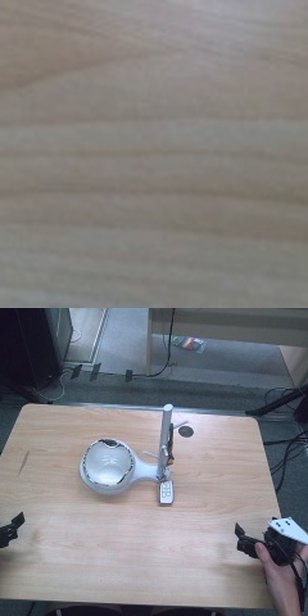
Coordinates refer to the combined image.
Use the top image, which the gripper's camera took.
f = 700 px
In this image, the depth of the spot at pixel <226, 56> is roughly 0.192m.
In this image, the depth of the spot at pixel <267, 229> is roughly 0.164m.
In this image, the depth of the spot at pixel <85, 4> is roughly 0.197m.
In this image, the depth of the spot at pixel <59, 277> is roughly 0.150m.
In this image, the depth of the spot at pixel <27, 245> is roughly 0.153m.
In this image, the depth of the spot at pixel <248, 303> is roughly 0.154m.
